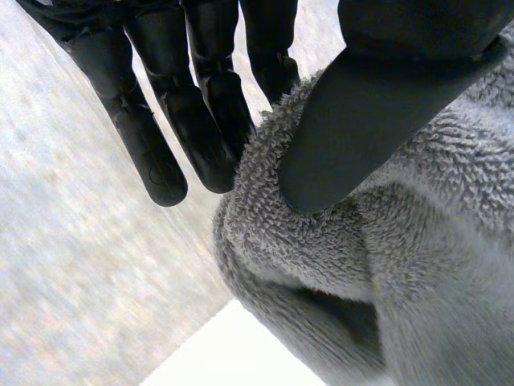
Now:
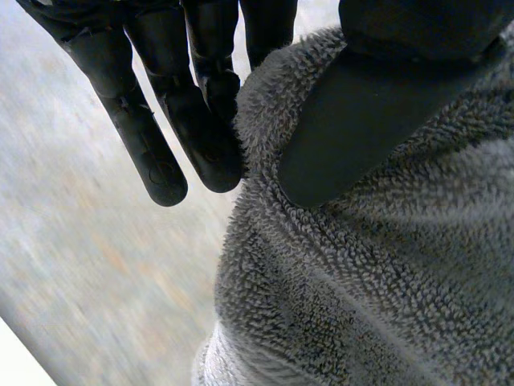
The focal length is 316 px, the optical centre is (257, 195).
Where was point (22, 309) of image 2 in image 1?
out of view
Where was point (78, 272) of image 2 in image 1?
out of view
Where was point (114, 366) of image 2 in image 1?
out of view
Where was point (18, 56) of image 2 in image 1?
out of view
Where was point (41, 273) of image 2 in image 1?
out of view
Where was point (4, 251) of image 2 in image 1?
out of view
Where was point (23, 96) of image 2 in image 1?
out of view
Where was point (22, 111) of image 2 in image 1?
out of view
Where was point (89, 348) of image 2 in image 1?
out of view
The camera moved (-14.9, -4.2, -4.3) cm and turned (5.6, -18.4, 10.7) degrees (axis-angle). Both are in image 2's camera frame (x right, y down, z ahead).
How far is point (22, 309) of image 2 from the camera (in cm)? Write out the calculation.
Match in image 1: out of view, so can't triangulate
Depth by eye ≈ 61.6 cm
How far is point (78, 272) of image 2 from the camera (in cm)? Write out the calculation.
Match in image 1: out of view, so can't triangulate
Depth by eye ≈ 64.0 cm
